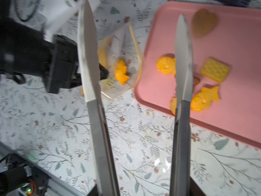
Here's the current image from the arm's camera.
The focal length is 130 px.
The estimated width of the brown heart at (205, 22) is 4.6cm.
